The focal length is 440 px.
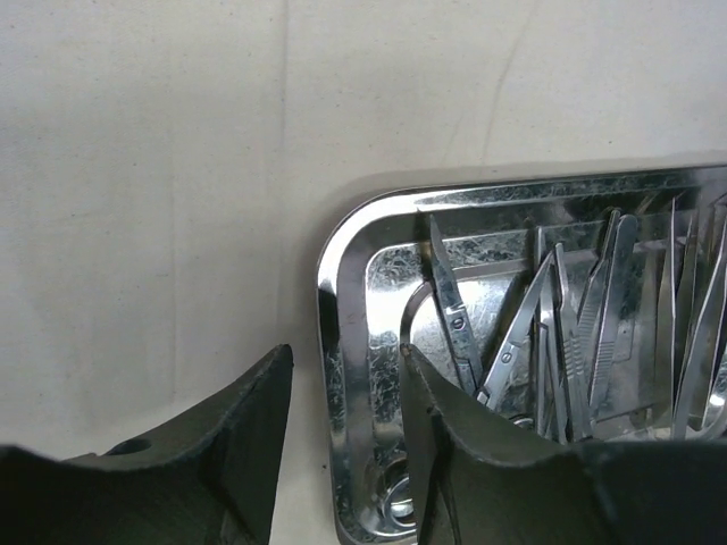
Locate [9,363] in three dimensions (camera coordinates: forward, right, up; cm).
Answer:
(14.0, -11.5, -2.8)

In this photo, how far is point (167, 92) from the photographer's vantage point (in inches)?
5.34

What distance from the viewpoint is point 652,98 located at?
0.190 metres

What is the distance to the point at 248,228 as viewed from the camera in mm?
152

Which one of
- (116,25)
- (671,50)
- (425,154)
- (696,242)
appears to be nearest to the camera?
(116,25)

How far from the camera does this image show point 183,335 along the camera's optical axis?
154mm

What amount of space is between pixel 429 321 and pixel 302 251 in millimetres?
60

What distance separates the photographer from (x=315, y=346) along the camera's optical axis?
170 mm

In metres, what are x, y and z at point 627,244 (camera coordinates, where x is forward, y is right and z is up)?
(0.203, 0.118, 0.015)

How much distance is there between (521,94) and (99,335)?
0.176 meters

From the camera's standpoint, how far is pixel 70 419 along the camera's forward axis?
0.490ft

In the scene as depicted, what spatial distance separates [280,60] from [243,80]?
0.013 meters

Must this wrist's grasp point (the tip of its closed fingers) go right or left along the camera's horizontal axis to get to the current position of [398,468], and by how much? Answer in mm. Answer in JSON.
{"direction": "right", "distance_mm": 20}

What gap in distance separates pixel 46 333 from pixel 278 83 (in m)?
0.111

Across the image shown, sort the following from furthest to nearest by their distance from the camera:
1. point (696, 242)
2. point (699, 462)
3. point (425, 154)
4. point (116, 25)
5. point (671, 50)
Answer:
point (696, 242), point (671, 50), point (425, 154), point (116, 25), point (699, 462)

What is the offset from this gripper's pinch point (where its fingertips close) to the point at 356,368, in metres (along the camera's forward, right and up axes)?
(0.028, 0.002, -0.012)

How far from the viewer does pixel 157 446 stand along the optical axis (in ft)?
0.230

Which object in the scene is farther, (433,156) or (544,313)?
(544,313)

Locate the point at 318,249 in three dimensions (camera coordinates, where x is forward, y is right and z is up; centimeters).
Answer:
(16.2, -1.9, 1.0)

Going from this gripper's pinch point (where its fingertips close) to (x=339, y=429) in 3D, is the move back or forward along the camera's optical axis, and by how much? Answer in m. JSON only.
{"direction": "forward", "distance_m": 0.032}

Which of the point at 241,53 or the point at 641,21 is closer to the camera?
the point at 241,53

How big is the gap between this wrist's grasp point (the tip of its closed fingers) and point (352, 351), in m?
0.027

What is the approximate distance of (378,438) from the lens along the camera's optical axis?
188 mm

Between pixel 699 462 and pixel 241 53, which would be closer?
pixel 699 462

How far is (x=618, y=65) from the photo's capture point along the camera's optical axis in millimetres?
181

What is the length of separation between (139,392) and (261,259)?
0.063m
